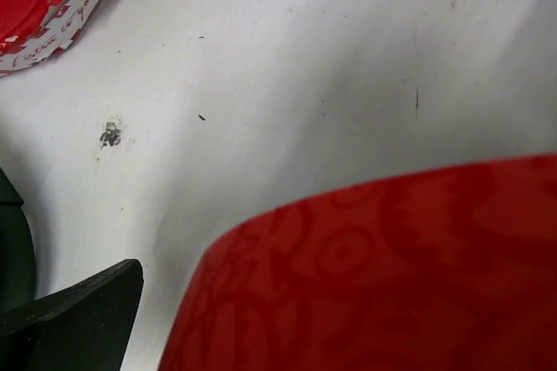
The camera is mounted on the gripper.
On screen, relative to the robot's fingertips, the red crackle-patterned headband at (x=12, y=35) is higher.
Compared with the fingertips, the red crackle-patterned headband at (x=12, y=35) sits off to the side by 8.7 centimeters to the left.
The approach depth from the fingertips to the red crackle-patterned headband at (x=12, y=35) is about 6.4 centimeters.
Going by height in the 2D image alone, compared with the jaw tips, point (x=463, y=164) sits higher.
